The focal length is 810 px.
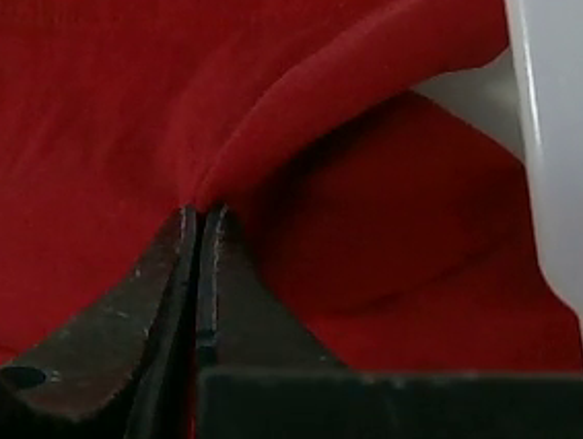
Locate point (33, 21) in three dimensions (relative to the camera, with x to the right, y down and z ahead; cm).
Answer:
(-7.0, -5.3, 21.1)

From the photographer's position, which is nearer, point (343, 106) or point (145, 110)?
point (343, 106)

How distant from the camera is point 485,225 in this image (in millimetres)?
188

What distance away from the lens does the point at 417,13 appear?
0.570 feet

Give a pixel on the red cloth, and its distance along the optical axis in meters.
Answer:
(176, 50), 0.201 meters

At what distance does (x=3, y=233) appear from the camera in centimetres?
21.5

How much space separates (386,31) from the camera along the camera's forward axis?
0.175 meters

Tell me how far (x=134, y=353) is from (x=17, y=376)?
13mm

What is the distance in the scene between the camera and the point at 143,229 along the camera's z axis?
203 mm

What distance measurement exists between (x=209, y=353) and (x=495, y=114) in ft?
0.401

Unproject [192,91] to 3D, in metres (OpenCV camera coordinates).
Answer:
(-0.025, -0.032, 0.198)

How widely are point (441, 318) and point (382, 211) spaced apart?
0.028 metres

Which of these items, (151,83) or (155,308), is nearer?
(155,308)

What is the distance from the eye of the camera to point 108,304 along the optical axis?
0.099 m

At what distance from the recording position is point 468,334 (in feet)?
0.626

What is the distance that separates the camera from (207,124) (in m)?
0.196

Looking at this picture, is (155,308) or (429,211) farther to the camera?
(429,211)
